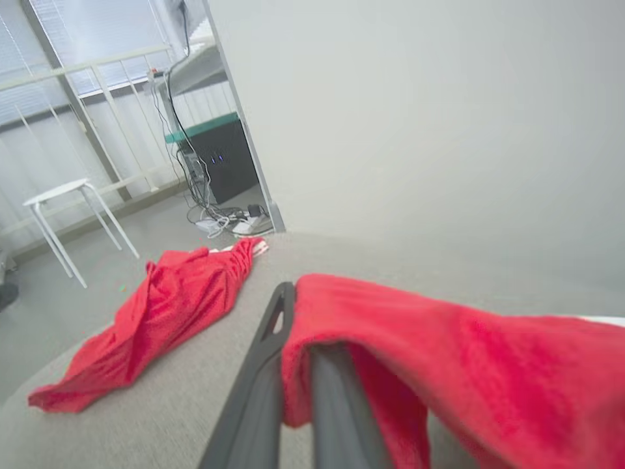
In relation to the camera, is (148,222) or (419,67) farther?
(148,222)

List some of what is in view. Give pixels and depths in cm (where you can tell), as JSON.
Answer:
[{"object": "black computer box", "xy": [228, 156], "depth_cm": 216.1}, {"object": "white stool", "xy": [60, 191]}]

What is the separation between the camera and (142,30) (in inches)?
100.46

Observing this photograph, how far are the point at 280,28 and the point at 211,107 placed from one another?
7.190ft

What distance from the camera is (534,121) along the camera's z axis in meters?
0.50

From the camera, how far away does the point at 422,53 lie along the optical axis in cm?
56.9

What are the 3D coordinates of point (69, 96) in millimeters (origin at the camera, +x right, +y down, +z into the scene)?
(-1811, -1038, 2339)

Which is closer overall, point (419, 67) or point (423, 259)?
point (423, 259)

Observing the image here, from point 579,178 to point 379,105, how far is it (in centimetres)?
35.9

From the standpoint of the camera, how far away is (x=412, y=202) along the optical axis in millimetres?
721

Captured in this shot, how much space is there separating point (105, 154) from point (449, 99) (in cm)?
274.6

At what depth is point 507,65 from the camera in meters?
0.49

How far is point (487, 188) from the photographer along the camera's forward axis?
59.6 cm

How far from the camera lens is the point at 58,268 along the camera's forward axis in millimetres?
2183

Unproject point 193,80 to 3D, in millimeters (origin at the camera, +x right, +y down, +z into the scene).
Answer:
(-543, -696, 1476)

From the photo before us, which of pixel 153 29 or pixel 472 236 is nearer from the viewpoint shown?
pixel 472 236

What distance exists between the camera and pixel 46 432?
10.59 inches

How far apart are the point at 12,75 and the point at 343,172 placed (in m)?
2.72
